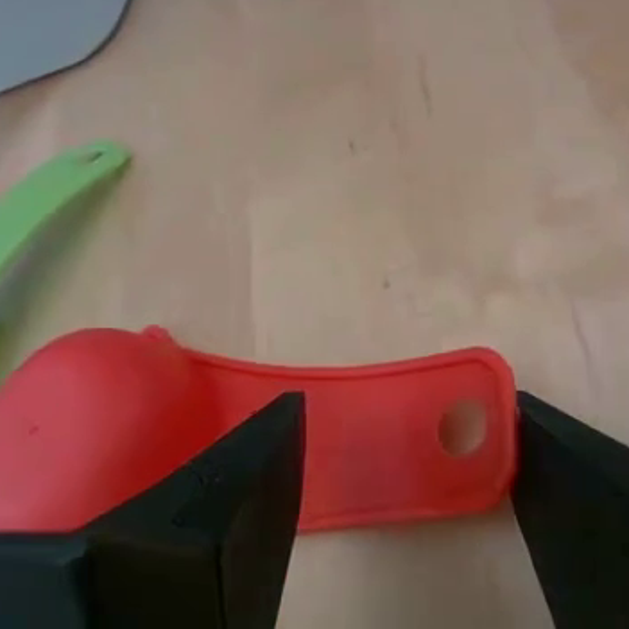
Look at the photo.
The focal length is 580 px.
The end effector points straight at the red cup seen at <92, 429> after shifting 62 mm left and 7 mm down.
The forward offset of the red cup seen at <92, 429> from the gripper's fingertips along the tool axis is 6 mm.
